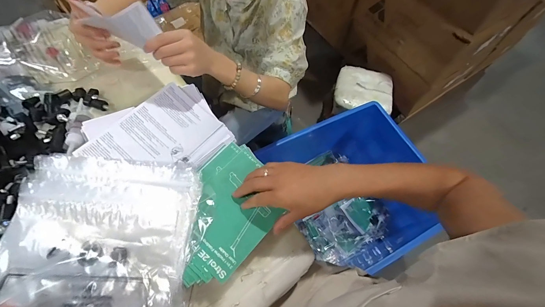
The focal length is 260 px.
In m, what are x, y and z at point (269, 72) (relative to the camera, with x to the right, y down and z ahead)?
(-0.007, -0.196, 0.619)

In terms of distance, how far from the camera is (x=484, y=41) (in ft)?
3.44

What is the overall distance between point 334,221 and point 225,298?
784mm

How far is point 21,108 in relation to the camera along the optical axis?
493mm

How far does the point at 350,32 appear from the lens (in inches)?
51.89

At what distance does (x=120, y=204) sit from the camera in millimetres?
363

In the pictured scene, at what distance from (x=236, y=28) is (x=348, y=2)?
0.78m

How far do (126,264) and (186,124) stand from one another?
24.7 centimetres

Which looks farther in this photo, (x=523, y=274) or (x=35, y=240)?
(x=35, y=240)

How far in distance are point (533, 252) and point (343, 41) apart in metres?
1.37

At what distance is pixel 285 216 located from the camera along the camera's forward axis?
0.36 meters

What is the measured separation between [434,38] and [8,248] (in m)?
1.32

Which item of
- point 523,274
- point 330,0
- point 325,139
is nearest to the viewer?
point 523,274

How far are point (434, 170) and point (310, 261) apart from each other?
0.799 feet

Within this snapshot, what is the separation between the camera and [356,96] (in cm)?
115.7

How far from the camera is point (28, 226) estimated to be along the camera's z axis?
1.196 feet

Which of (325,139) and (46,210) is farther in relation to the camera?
(325,139)

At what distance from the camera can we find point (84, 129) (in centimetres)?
44.6

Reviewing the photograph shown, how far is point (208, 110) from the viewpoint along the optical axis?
1.682 feet

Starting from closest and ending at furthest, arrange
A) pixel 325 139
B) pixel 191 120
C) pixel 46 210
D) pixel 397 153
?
pixel 46 210 → pixel 191 120 → pixel 397 153 → pixel 325 139

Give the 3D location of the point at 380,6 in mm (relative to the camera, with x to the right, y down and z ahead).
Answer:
(467, -631, 1105)

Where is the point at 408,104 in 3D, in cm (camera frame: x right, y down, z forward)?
(68.4, -24.5, 129.4)

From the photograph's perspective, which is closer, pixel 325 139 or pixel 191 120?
pixel 191 120
